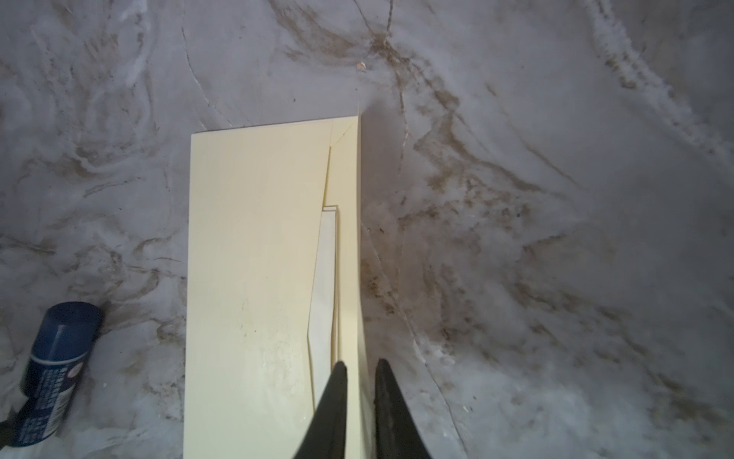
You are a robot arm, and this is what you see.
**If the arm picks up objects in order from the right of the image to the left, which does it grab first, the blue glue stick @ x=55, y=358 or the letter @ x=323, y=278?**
The letter.

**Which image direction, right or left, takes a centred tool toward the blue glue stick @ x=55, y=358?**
Left.

